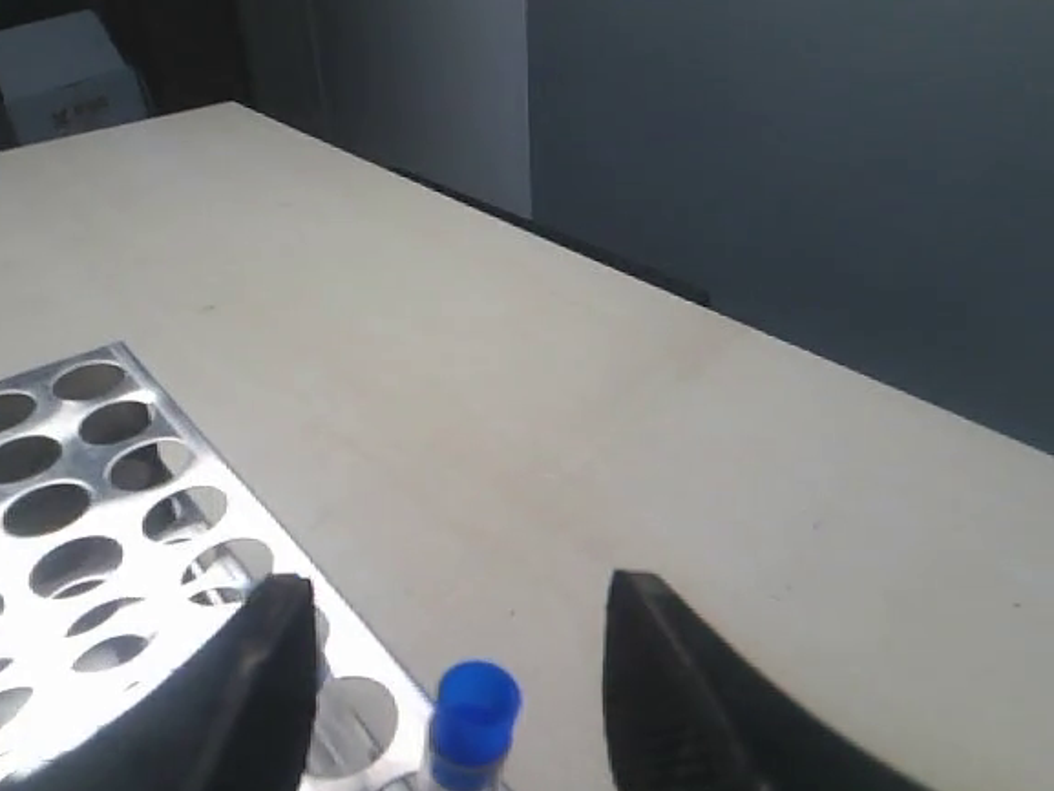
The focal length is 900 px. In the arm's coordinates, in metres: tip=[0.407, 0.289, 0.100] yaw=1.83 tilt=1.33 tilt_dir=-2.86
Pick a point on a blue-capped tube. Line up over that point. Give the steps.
Blue-capped tube: at (479, 698)
Where the gripper would land: (469, 689)
Offset right in the picture ≈ 0.001 m
Offset up in the picture ≈ -0.001 m
Picture right, in the arm's axes = (cos(yaw), sin(yaw)) = (cos(1.83), sin(1.83)) = (-0.256, 0.967)
Picture up, in the arm's axes = (-sin(yaw), cos(yaw)) = (-0.967, -0.256)
Move = offset right · picture right + offset up · picture up = 0.001 · (-0.256, 0.967) + (-0.001) · (-0.967, -0.256) = (0.001, 0.001) m
Target = tip + move = (0.407, 0.289) + (0.001, 0.001) = (0.408, 0.290) m
Distance to move = √(0.001² + 0.001²) = 0.001 m
Already lined up (within 0.02 m)? 0.001 < 0.02, so yes
